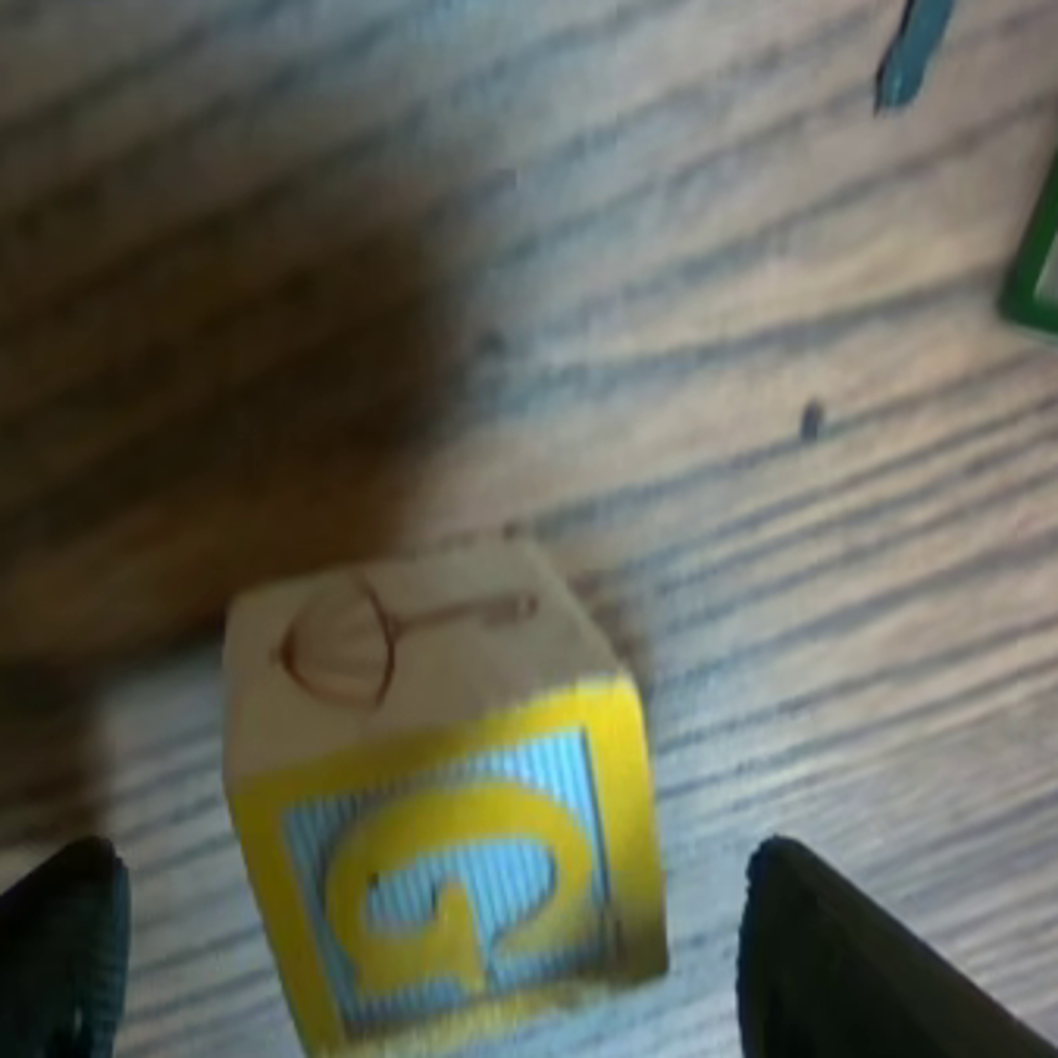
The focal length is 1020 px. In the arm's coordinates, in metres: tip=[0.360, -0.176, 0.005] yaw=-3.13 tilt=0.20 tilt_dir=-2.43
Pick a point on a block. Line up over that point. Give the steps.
Block: at (439, 777)
Spot straight below the gripper: (409, 893)
Offset right in the picture: about -0.001 m
Offset up in the picture: about 0.024 m
Picture right, in the arm's axes = (cos(yaw), sin(yaw)) = (cos(-3.13), sin(-3.13)) = (-1.000, -0.012)
Picture up, in the arm's axes = (-sin(yaw), cos(yaw)) = (0.012, -1.000)
Move = offset right * picture right + offset up * picture up = -0.001 * (-1.000, -0.012) + 0.024 * (0.012, -1.000) = (0.001, -0.024) m
Target = tip + move = (0.360, -0.176) + (0.001, -0.024) = (0.361, -0.200) m
Length of the move = sqrt(0.001^2 + (-0.024)^2) = 0.024 m
Lined up before the move (within 0.02 m)? 0.024 >= 0.02, so no
